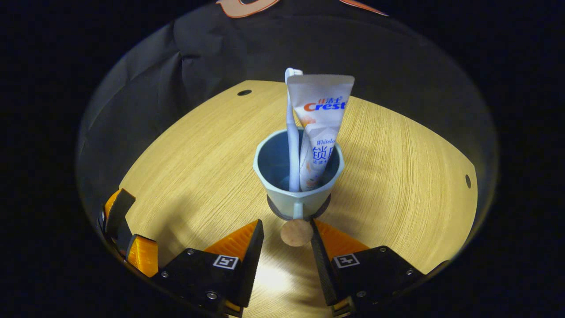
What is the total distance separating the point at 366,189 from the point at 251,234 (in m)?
0.178

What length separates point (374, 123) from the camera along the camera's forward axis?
0.892 ft

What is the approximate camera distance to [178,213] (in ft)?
0.636

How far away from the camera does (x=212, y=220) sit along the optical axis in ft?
0.599

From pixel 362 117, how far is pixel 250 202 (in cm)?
31.7

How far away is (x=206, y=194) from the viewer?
0.210 metres

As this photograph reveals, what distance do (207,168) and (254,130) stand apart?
0.424 ft

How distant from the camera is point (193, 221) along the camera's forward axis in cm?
18.2

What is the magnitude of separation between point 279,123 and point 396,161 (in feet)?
0.848

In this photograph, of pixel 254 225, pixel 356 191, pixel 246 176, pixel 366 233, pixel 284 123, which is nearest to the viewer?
pixel 254 225

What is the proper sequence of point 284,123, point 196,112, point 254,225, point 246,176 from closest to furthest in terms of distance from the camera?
point 254,225 < point 246,176 < point 284,123 < point 196,112

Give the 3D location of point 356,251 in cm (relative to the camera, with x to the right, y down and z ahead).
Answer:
(4.9, 6.8, 6.7)

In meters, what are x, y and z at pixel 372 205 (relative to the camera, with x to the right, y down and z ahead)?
(0.134, 0.072, 0.172)

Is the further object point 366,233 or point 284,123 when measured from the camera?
point 284,123

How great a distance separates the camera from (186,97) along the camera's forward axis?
0.476m

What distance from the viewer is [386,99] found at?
26.6 cm

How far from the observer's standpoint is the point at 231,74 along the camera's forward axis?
0.428 m

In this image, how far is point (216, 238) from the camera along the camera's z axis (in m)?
0.166

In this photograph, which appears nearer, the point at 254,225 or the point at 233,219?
the point at 254,225

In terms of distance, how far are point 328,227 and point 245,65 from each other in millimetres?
582

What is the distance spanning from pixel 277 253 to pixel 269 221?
2.07 inches

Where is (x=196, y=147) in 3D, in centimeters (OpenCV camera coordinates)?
(-20.2, -4.0, 28.4)

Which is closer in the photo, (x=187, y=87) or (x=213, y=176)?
(x=213, y=176)
